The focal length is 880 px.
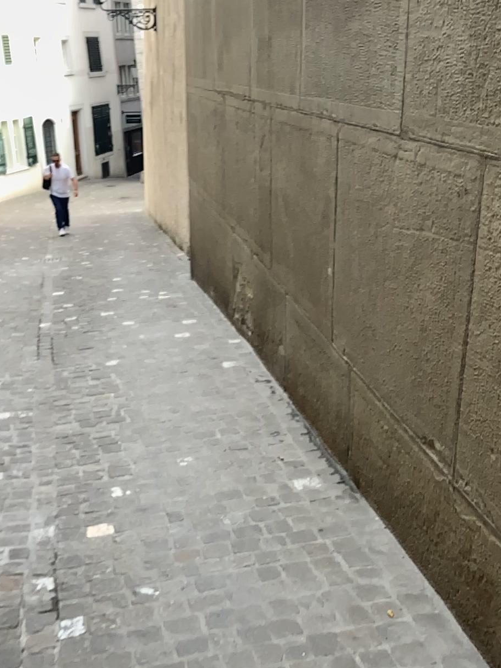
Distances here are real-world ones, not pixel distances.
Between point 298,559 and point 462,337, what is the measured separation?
1.02 metres

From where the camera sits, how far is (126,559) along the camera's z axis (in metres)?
3.01

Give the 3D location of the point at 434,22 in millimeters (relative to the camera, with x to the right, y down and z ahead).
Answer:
(494, -837, 2448)

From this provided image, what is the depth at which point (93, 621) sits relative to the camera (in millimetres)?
2632

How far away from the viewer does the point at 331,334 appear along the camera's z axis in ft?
11.9

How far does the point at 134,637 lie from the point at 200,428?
1805 mm

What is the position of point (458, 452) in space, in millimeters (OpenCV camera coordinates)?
(571, 326, 2406)

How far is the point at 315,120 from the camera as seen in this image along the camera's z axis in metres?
3.73

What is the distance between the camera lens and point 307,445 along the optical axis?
157 inches

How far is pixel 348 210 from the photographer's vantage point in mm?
3341

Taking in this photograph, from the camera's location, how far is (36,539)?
3200mm

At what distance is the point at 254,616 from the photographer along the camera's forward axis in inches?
102

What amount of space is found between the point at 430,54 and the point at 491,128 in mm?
450

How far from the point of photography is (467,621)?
243 centimetres

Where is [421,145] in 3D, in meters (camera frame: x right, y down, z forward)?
(0.49, -0.54, 2.58)
